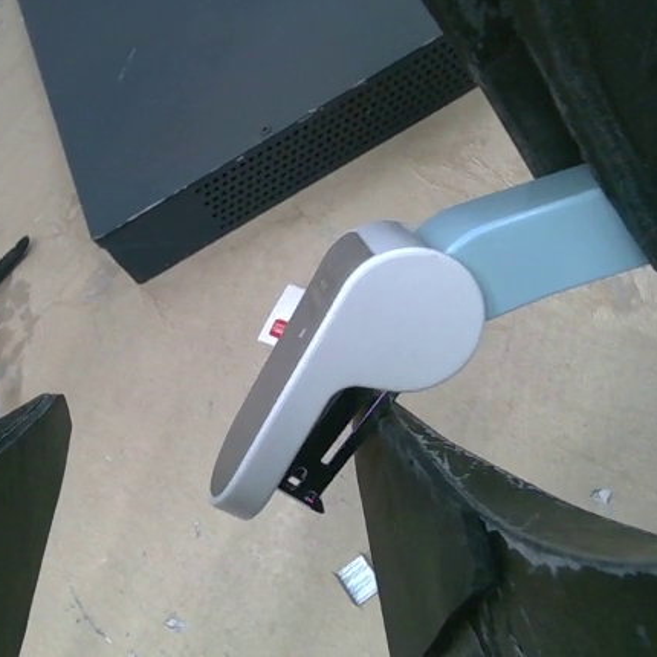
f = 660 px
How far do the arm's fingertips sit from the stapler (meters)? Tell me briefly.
0.060 m.
